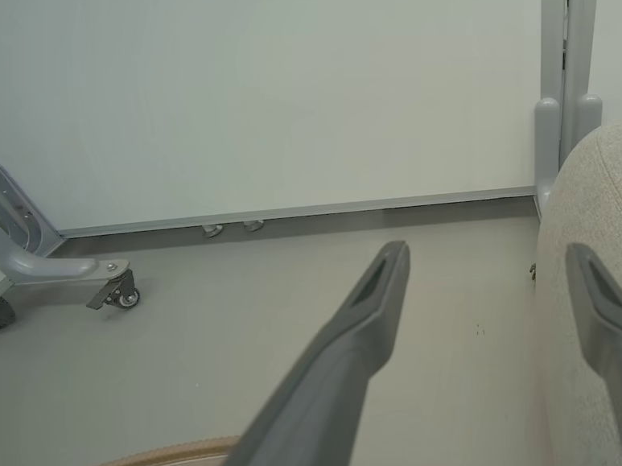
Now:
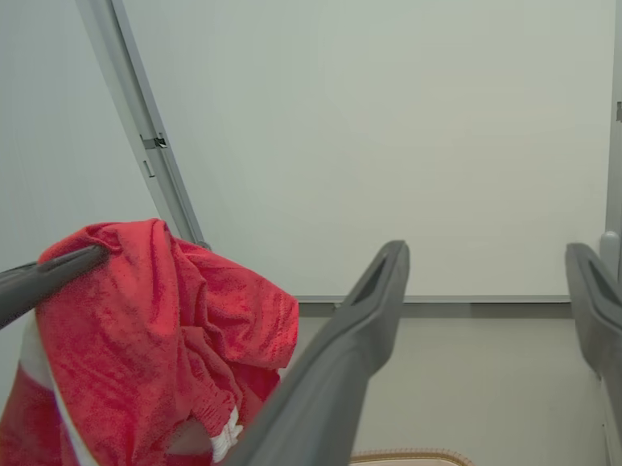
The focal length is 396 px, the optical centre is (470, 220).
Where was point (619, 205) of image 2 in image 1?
[559, 59]
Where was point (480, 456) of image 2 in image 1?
[389, 404]
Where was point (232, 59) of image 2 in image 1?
out of view
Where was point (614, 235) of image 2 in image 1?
[553, 102]
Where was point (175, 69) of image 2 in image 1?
out of view
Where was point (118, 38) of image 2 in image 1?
out of view
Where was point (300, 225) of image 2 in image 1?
[119, 126]
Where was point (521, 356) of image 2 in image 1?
[444, 268]
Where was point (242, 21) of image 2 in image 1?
out of view
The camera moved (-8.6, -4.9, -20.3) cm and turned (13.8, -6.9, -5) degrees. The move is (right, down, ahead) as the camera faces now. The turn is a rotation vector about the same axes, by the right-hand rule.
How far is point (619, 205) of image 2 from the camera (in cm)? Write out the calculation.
Match in image 1: (559, 59)
Lens distortion: small
With the camera's turn undone = (559, 59) rotated by (-13.8, 6.9, 5) degrees = (613, 168)
Parallax in y = 168 − 205 = -37 px
Pixels from centre = 168 − 220 = -52 px
Depth = (focal length × move down − pixels from centre × move ahead) / parallax = (396 × (-4.9) − (-52) × (-20.3)) / (-37) = (-1940.4 − 1055.6) / (-37) = -2996 / (-37) = 81.0 cm
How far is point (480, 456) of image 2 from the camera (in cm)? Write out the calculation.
Match in image 1: (389, 404)
Lens distortion: small
With the camera's turn undone = (389, 404) rotated by (-13.8, 6.9, 5) degrees = (407, 524)
Parallax in x = 407 − 480 = -73 px
Pixels from centre = 407 − 470 = -63 px
Depth = (focal length × move right − pixels from centre × move ahead) / parallax = (396 × (-8.6) − (-63) × (-20.3)) / (-73) = (-3405.6 − 1278.9) / (-73) = -4684.5 / (-73) = 64.2 cm
